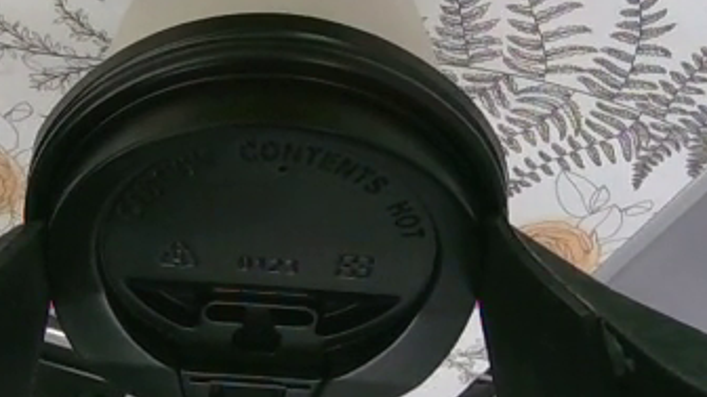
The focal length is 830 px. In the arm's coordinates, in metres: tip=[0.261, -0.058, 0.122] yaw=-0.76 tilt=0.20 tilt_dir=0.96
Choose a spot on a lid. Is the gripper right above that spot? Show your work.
Lid: pixel (266, 187)
Where the gripper would land: (266, 239)
Gap right in the image ≈ 0.000 m
Gap up in the image ≈ 0.019 m
Image right, in the arm's axes = (cos(yaw), sin(yaw)) = (cos(-0.76), sin(-0.76)) = (0.725, -0.689)
Image up, in the arm's axes = (-sin(yaw), cos(yaw)) = (0.689, 0.725)
Move = gap right · image right + gap up · image up = 0.000 · (0.725, -0.689) + 0.019 · (0.689, 0.725) = (0.013, 0.014) m
Target = tip + move = (0.261, -0.058) + (0.013, 0.014) = (0.274, -0.044) m
Distance to move = √(0.013² + 0.014²) = 0.019 m
Lined up (within 0.02 m)? 0.019 < 0.02, so yes
